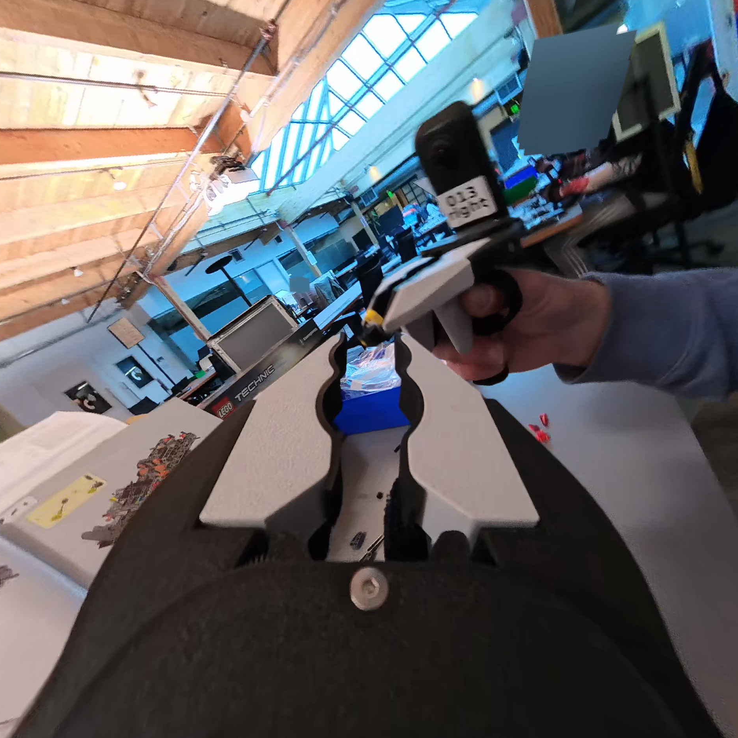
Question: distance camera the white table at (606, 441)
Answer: 38 centimetres

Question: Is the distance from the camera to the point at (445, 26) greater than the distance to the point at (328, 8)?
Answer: Yes

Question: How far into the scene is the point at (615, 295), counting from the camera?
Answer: 24 centimetres

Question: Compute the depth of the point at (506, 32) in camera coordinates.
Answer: 466 centimetres

